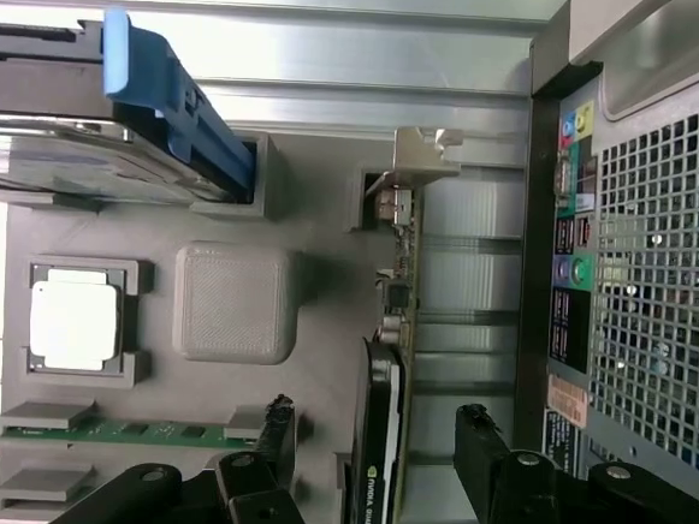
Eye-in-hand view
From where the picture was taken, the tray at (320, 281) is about twenty-five centimetres away.
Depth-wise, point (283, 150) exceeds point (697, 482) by eleven centimetres.
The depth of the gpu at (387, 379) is eighteen centimetres.
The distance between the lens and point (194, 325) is eleven centimetres.
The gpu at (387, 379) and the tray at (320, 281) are nine centimetres apart.
